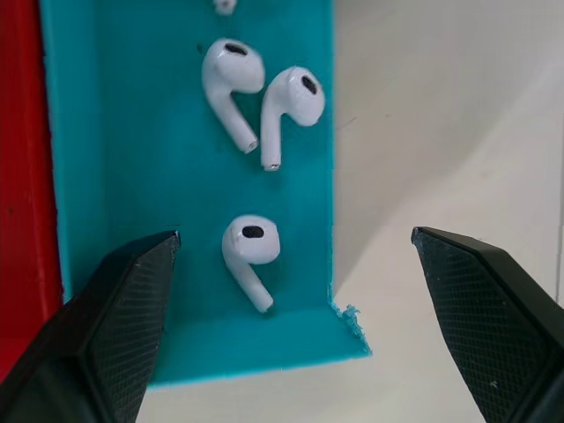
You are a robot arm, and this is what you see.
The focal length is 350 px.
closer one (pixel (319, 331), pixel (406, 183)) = Pixel (319, 331).
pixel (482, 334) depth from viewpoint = 0.070 m.
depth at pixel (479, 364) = 0.071 m.
